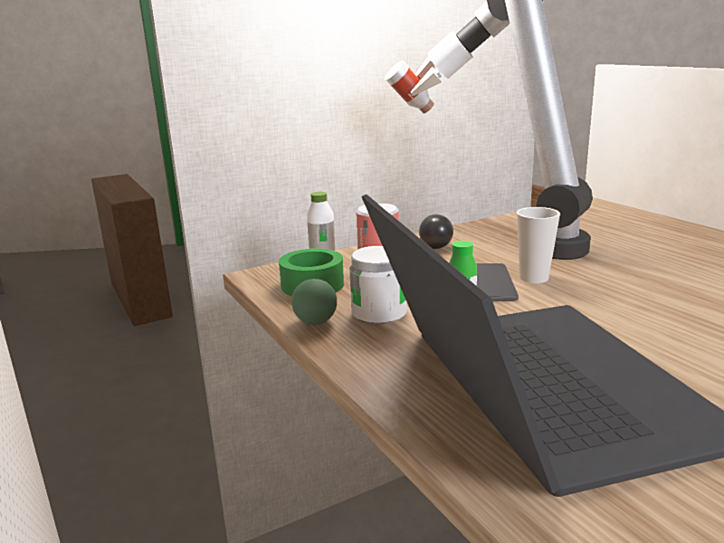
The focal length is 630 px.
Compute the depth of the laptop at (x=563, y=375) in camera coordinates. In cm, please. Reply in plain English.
The laptop at (x=563, y=375) has a depth from the camera of 74.2 centimetres.
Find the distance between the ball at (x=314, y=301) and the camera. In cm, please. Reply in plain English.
The camera is separated from the ball at (x=314, y=301) by 88.6 centimetres.
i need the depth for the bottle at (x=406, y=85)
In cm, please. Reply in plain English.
The depth at the bottle at (x=406, y=85) is 121.7 centimetres.
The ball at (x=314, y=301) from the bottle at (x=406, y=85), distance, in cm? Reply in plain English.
distance from the ball at (x=314, y=301) to the bottle at (x=406, y=85) is roughly 54.3 centimetres
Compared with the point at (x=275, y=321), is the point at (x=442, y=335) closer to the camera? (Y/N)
Y
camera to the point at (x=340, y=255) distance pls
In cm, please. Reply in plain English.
The depth of the point at (x=340, y=255) is 105.9 centimetres.
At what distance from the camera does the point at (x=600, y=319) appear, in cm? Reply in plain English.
From the lens, the point at (x=600, y=319) is about 90.4 centimetres away.
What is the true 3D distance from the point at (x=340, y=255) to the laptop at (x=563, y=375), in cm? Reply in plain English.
Measured point to point, the point at (x=340, y=255) and the laptop at (x=563, y=375) are 44.4 centimetres apart.
